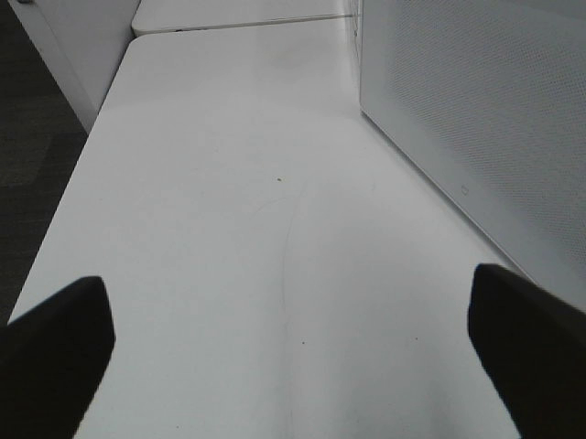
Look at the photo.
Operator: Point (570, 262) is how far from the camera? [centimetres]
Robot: About 32.4 centimetres
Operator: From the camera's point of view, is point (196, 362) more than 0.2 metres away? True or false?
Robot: True
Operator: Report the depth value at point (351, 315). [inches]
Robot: About 15.1 inches
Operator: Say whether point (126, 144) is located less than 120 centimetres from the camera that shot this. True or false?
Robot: True
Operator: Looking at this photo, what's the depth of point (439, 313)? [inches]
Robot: About 14.9 inches
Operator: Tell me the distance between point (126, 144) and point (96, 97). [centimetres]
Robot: About 9.6 centimetres
